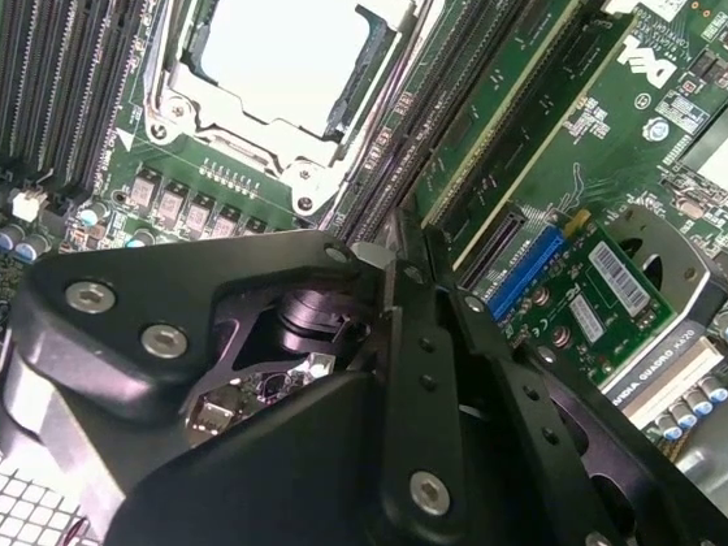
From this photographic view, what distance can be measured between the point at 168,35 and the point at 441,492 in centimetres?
15.6

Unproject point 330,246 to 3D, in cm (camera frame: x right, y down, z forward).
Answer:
(-0.8, -0.6, 12.0)

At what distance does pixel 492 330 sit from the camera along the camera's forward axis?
12.1cm

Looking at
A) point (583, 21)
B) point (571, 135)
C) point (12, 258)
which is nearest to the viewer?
point (583, 21)

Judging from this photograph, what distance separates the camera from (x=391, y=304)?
10.8 centimetres

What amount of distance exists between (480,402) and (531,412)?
1.2 centimetres

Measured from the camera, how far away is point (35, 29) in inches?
6.35

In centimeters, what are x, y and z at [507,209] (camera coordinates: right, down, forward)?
(5.1, -2.2, 18.2)

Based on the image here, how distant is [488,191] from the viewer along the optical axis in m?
0.166

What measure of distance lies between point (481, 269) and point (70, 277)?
0.150 meters

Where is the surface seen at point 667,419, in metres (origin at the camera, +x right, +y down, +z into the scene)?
(0.141, 0.068, 0.235)

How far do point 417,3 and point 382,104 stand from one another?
0.105ft

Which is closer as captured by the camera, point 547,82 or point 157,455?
point 157,455

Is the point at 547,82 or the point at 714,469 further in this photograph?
the point at 714,469

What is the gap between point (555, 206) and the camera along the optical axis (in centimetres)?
18.7

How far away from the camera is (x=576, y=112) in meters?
0.170

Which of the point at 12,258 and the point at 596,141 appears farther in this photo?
the point at 12,258

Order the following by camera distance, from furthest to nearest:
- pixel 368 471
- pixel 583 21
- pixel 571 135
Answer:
1. pixel 571 135
2. pixel 583 21
3. pixel 368 471

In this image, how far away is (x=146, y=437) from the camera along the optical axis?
69 mm

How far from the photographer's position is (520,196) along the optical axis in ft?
0.610

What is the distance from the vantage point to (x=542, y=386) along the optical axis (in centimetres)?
10.0

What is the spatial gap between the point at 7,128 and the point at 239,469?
174mm

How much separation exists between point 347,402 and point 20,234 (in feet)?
0.591
